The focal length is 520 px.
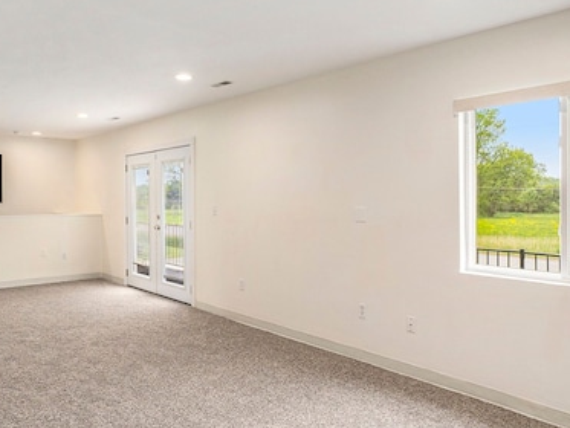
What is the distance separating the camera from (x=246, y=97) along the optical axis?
221 inches

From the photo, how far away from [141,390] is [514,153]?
3.07 m

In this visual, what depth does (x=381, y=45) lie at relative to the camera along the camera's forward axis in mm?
3901

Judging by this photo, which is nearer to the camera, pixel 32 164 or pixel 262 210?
pixel 262 210

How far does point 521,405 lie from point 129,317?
13.3 feet

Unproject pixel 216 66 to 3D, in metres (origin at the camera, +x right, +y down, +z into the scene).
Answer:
(-0.59, -1.26, 4.34)

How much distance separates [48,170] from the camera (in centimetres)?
880

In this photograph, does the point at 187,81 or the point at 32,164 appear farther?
the point at 32,164

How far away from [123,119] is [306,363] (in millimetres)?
4389

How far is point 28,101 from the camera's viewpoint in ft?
18.0

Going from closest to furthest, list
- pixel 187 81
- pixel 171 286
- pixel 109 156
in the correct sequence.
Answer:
pixel 187 81 → pixel 171 286 → pixel 109 156

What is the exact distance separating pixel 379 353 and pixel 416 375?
340 mm

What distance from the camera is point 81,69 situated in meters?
4.26

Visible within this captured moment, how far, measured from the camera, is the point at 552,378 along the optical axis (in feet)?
11.1

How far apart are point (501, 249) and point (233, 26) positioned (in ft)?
7.86

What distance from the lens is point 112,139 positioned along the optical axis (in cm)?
807

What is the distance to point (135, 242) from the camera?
25.4 feet

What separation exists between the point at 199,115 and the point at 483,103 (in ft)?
11.6

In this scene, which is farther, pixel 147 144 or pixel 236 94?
pixel 147 144

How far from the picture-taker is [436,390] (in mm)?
3869

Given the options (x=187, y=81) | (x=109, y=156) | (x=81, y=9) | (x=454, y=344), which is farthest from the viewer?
(x=109, y=156)

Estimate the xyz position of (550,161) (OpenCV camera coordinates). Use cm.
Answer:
(170, -35, 360)

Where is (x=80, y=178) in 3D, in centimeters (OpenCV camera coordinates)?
(-375, -66, 910)
